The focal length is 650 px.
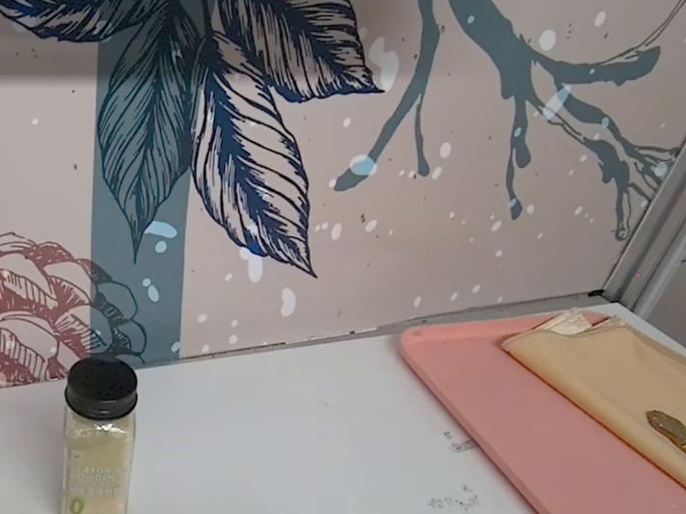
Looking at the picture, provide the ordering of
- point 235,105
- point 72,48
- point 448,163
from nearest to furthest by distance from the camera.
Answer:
point 72,48, point 235,105, point 448,163

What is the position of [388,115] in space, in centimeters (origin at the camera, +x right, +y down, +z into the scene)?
(3.0, -11.2, 62.8)

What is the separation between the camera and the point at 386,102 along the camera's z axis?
62.1 centimetres

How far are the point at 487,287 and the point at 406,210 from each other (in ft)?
0.561

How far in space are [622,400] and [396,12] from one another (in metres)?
0.375

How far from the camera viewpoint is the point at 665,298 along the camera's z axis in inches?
36.07

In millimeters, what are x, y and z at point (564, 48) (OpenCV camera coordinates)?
(181, -167, 707)

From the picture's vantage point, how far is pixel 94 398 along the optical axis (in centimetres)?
34.2

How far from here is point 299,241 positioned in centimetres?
63.2

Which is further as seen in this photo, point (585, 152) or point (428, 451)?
point (585, 152)

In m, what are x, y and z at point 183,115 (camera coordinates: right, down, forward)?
(-0.123, -0.103, 0.508)

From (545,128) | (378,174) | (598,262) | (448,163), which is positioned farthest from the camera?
(598,262)

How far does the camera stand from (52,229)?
0.477 meters

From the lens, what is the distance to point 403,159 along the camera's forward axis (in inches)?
26.01

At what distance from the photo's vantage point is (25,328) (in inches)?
19.38

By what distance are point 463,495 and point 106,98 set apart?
38.3 centimetres

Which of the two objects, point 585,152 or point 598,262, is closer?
point 585,152

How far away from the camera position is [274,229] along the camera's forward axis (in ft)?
1.992

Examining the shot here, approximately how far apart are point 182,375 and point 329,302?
18.9 centimetres

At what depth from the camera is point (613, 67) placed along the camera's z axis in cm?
75.2

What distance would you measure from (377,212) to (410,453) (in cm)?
22.4

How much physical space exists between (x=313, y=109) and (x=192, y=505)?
1.047 feet

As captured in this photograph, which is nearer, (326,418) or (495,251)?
(326,418)
